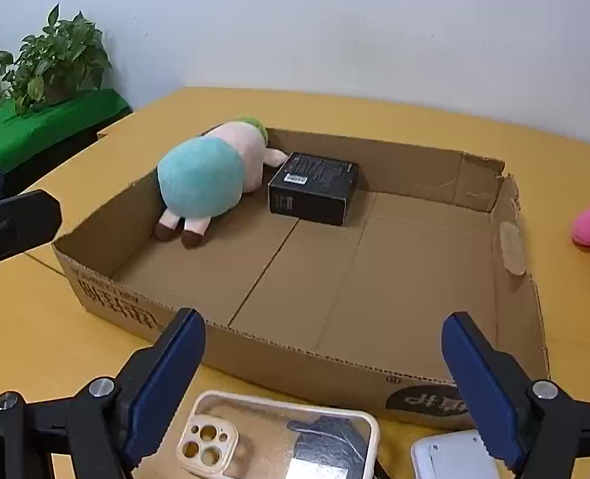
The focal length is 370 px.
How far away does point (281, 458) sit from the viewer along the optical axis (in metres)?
0.237

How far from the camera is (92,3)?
1.004 meters

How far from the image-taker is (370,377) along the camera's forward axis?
0.706 ft

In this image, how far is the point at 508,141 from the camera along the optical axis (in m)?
0.700

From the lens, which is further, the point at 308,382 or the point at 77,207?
the point at 77,207

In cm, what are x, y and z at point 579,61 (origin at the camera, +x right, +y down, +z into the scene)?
(71.7, -43.7, 62.5)

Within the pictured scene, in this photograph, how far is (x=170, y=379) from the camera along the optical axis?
0.285ft

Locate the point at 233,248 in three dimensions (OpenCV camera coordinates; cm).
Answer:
(-7.3, 1.1, 42.9)

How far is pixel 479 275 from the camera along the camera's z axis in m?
0.373

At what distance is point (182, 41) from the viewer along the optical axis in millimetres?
997

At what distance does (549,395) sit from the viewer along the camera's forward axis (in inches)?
2.52

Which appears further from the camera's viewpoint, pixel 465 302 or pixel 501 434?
pixel 465 302

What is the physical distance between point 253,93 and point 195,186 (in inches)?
26.24

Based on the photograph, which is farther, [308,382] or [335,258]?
[335,258]

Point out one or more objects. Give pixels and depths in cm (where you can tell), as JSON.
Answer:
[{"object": "smooth yellow-wood bench", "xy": [23, 371]}, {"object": "clear phone case", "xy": [277, 449]}, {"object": "matte black rectangular carton", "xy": [314, 188], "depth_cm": 45.0}, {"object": "shallow corrugated cardboard box", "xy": [320, 366], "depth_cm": 22.5}]

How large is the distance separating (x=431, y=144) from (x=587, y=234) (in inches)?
14.74

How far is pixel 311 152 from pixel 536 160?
489 millimetres

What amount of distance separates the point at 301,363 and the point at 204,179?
0.840 ft
